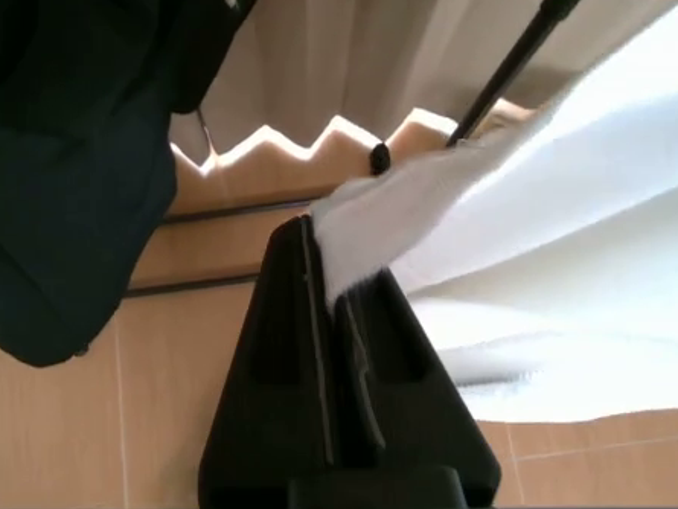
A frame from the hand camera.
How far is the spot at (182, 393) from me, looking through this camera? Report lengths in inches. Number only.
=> 40.9
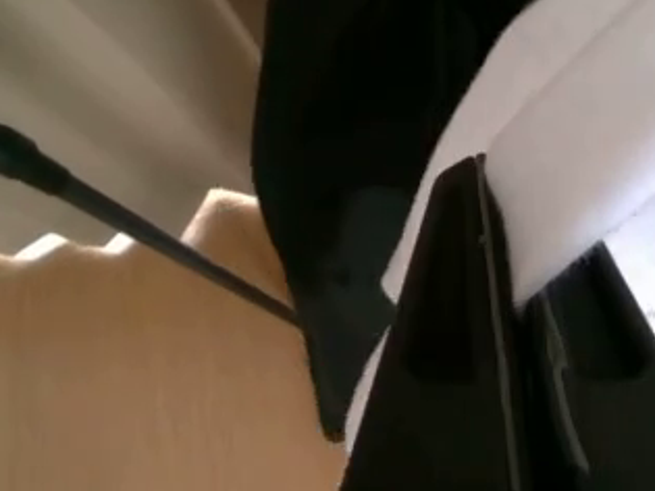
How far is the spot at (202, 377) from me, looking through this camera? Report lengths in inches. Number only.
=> 50.3
